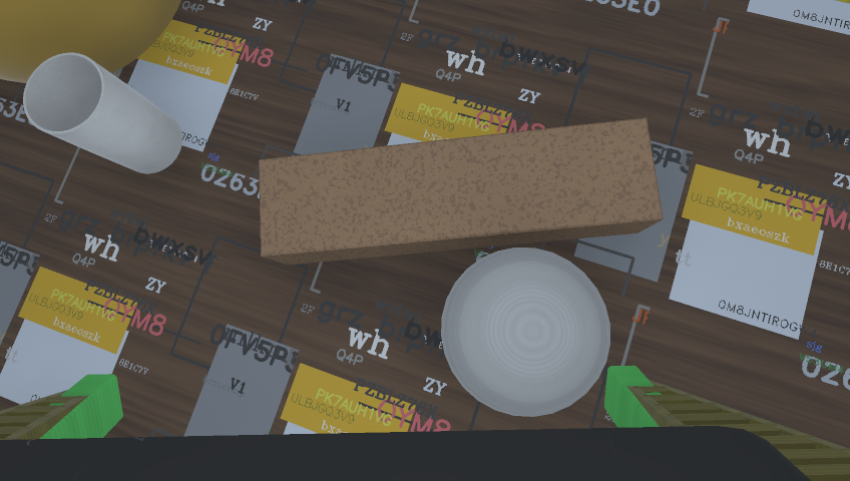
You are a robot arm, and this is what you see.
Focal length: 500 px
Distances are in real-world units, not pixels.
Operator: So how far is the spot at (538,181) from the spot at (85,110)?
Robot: approx. 22.0 centimetres
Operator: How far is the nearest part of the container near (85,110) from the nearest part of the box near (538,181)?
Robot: approx. 6.1 centimetres
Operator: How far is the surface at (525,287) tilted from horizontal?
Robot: approx. 25°
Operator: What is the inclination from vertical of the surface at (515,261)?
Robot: approx. 38°
